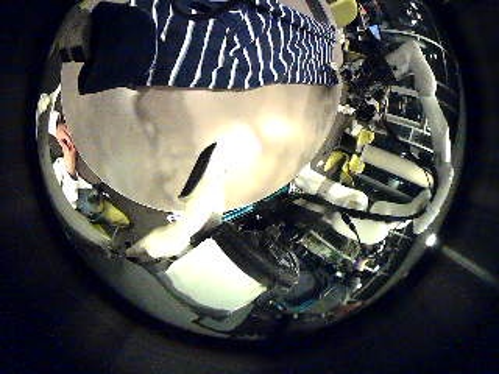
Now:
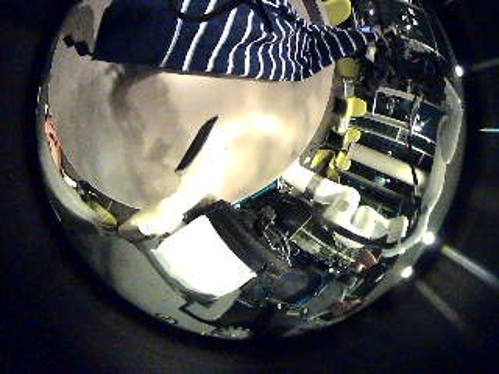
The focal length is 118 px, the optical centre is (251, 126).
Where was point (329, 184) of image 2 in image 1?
[340, 188]
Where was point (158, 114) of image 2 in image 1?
[169, 127]
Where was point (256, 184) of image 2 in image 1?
[266, 190]
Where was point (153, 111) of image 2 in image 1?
[164, 124]
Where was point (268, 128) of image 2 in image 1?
[278, 135]
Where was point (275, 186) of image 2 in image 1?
[287, 189]
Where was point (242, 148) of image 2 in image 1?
[252, 156]
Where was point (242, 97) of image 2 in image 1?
[250, 106]
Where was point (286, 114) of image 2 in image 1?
[295, 120]
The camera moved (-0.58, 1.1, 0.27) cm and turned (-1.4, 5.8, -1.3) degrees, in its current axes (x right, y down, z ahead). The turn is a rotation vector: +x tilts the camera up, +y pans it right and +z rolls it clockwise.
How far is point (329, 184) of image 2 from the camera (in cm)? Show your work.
In image 1: (340, 188)
Lens distortion: too large to triangulate
Depth ≈ 34.8 cm
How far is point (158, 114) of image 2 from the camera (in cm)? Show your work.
In image 1: (169, 127)
Lens distortion: too large to triangulate
Depth ≈ 13.1 cm
